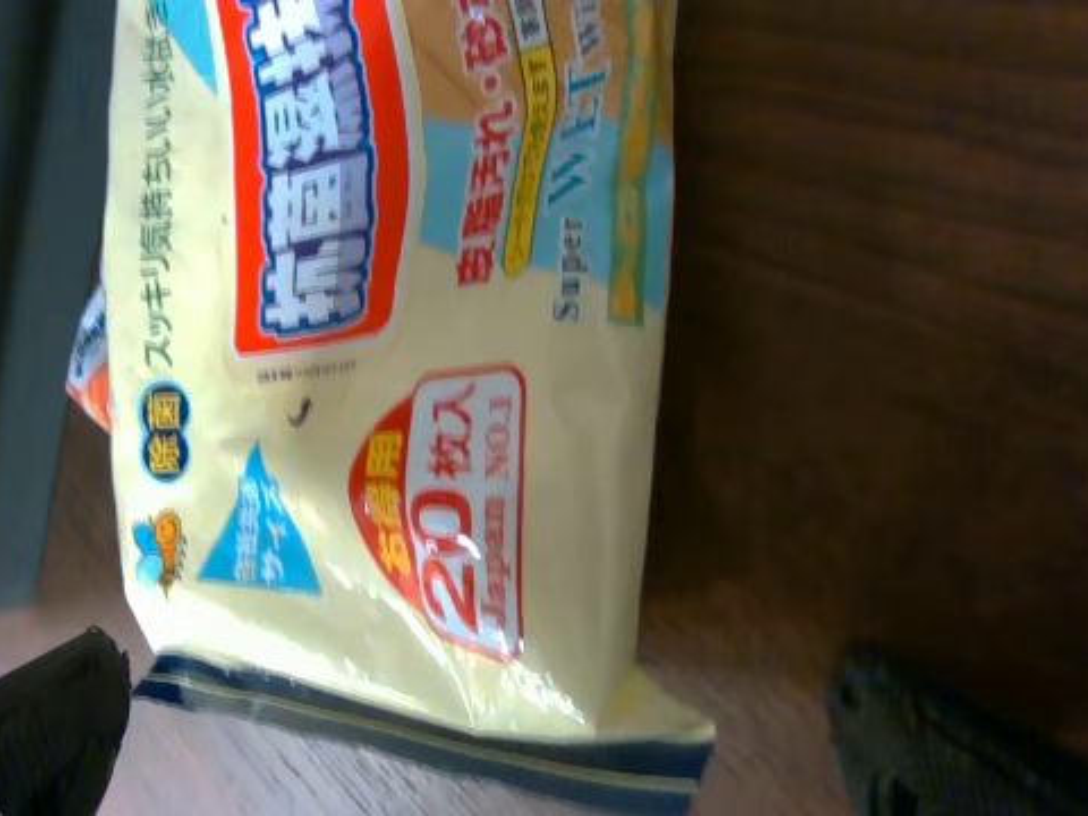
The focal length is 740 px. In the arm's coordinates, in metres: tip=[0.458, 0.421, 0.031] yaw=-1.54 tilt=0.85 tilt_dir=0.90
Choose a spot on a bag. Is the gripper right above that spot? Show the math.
Bag: at (388, 214)
Spot straight below the gripper: (495, 669)
Gap right in the picture: about -0.024 m
Gap up in the picture: about 0.068 m
Picture right, in the arm's axes = (cos(yaw), sin(yaw)) = (cos(-1.54), sin(-1.54)) = (0.031, -1.000)
Picture up, in the arm's axes = (-sin(yaw), cos(yaw)) = (1.000, 0.031)
Move = gap right * picture right + gap up * picture up = -0.024 * (0.031, -1.000) + 0.068 * (1.000, 0.031) = (0.067, 0.026) m
New position = tip + move = (0.458, 0.421) + (0.067, 0.026) = (0.525, 0.447) m
Distance to move = sqrt(0.067^2 + 0.026^2) = 0.072 m
Lined up (within 0.02 m)? 0.072 >= 0.02, so no
